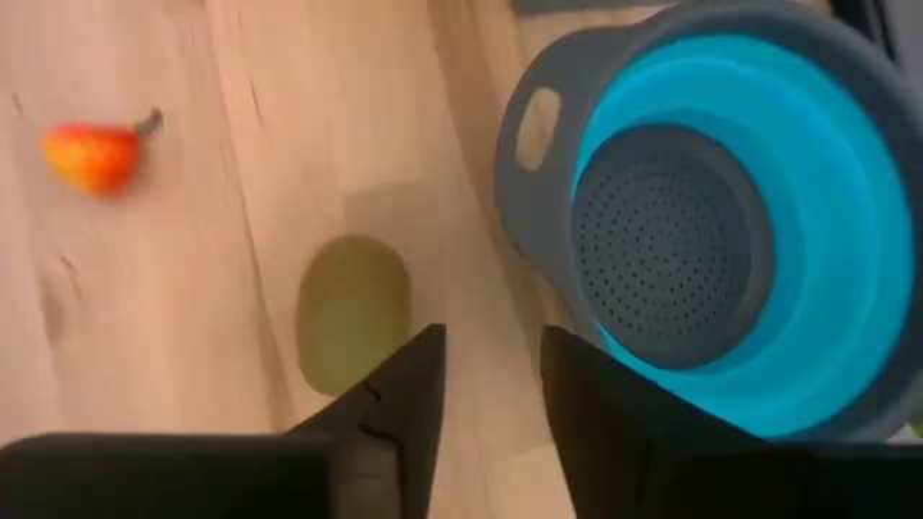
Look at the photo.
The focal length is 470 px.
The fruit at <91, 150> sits 19.6 cm from the gripper's fingertips.
